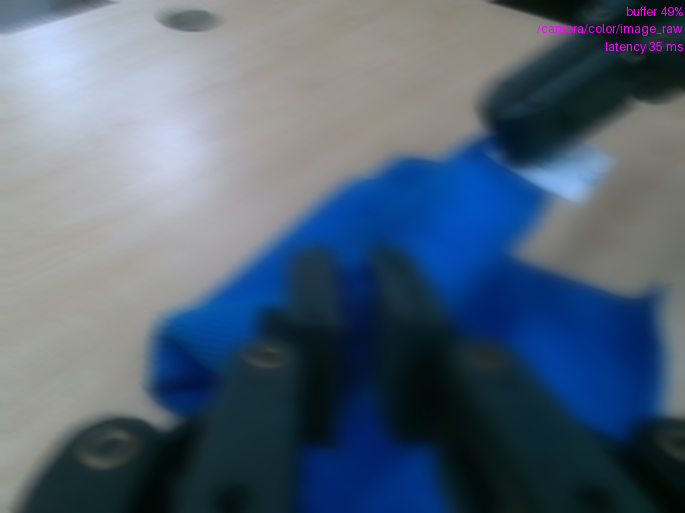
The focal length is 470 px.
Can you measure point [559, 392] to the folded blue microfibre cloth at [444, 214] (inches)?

4.1 inches.

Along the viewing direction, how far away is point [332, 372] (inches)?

3.0 inches.

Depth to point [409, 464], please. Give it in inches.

6.1 inches.

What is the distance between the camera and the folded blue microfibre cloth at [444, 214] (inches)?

5.3 inches.

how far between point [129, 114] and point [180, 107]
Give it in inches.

1.3 inches.

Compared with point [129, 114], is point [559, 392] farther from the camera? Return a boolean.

False

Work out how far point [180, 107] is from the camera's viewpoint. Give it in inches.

12.2 inches.

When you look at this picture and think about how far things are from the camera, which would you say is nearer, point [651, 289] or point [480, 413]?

Point [480, 413].

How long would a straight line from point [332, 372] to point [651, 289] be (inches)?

8.6 inches.

